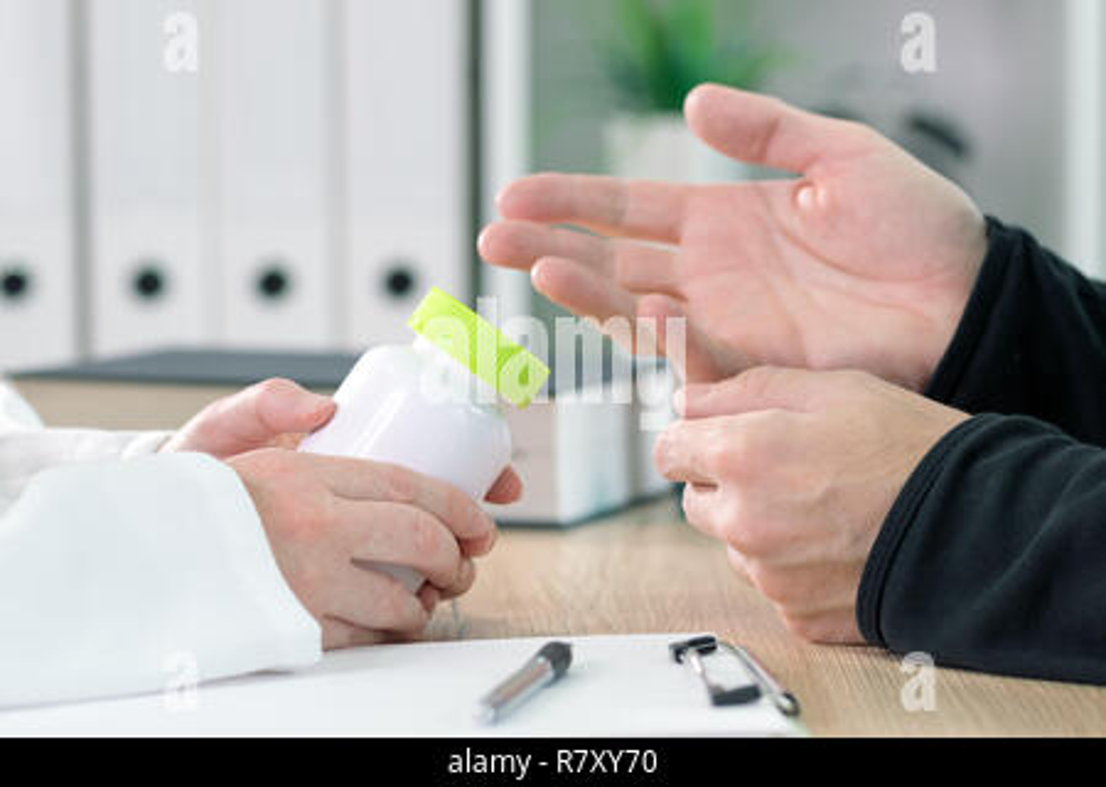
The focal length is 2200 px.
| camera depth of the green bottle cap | 743 mm |
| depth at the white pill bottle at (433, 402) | 750 mm |
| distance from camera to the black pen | 687 mm |
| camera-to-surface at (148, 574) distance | 707 mm |
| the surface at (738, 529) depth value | 782 mm |
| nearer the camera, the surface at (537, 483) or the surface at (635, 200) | the surface at (635, 200) |
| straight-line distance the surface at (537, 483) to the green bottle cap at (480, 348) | 335 mm |
